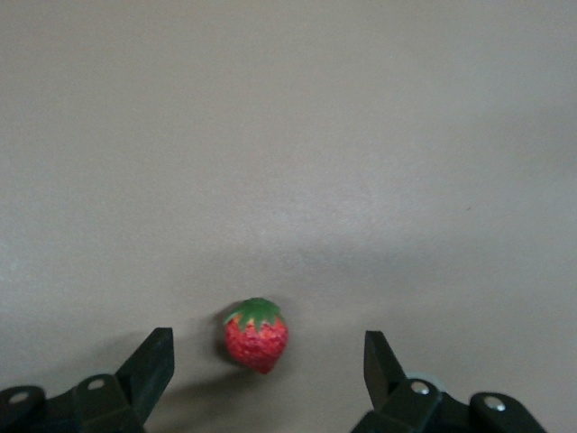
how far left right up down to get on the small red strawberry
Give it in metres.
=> Left 0.005m, up 0.010m.
